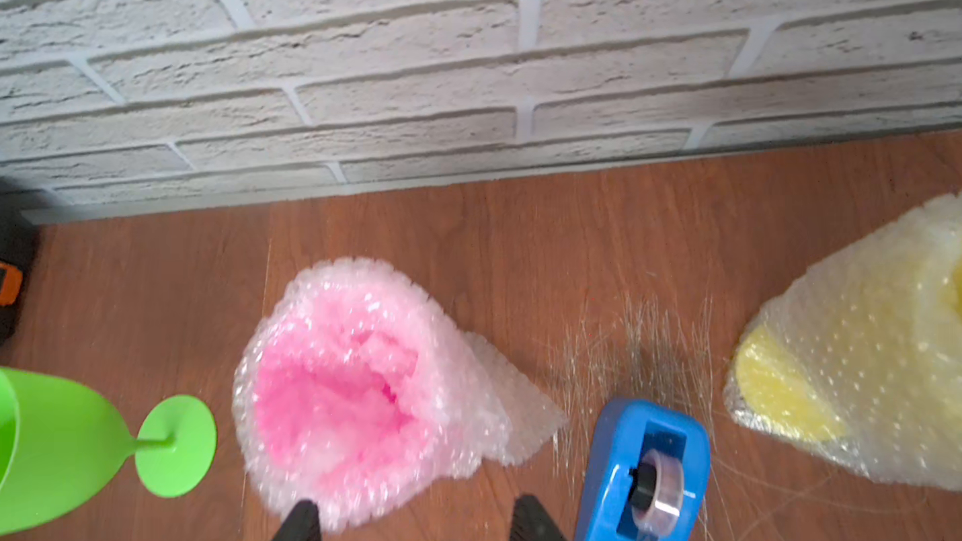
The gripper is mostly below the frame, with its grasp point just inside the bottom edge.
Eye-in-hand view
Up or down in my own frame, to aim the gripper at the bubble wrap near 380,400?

Down.

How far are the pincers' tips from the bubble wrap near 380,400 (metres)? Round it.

0.11 m.

